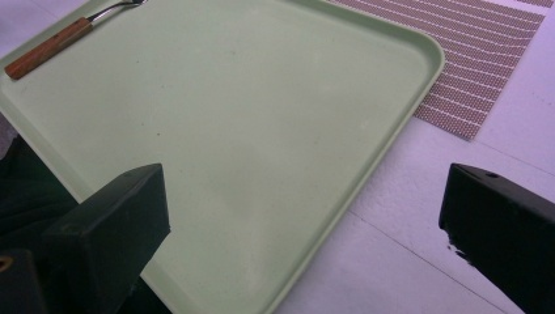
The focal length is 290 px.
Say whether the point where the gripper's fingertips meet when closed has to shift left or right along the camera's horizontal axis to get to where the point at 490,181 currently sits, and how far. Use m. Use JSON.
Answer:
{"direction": "right", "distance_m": 0.048}

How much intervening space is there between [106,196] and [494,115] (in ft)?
0.782

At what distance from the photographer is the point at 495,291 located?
0.494 ft

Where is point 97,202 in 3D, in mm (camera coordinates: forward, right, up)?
(68, -43, -11)

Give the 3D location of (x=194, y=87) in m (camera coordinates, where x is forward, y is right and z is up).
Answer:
(0.255, -0.074, 0.062)

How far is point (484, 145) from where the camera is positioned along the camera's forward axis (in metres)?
0.190

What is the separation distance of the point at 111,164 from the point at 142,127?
0.125 feet

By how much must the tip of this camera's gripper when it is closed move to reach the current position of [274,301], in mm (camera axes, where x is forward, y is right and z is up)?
(44, -10, -73)

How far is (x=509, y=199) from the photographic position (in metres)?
0.066

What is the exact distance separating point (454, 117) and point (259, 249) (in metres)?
0.165

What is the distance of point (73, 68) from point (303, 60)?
237 millimetres

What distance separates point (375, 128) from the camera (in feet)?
0.674

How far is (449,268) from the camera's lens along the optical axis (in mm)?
158

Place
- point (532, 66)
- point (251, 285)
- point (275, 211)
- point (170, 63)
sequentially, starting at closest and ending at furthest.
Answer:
1. point (251, 285)
2. point (275, 211)
3. point (532, 66)
4. point (170, 63)

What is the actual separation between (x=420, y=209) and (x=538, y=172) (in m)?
0.079

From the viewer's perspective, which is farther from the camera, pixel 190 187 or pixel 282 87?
pixel 282 87

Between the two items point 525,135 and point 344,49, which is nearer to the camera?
point 525,135

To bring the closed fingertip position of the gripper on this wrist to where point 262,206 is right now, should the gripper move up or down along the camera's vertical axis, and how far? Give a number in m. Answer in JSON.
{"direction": "down", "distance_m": 0.026}

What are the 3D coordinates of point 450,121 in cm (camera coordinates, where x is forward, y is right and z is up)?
(20.2, 12.4, 2.5)

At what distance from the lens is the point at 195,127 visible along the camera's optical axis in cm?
23.1

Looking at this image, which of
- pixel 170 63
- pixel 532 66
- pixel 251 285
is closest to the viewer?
pixel 251 285

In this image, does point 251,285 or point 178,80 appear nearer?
point 251,285

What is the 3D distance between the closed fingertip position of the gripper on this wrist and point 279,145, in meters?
0.100

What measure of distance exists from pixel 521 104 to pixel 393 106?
8.8 cm

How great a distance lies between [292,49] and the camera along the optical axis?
259 mm

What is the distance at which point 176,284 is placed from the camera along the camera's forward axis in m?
0.172

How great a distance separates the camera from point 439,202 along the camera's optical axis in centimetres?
17.7
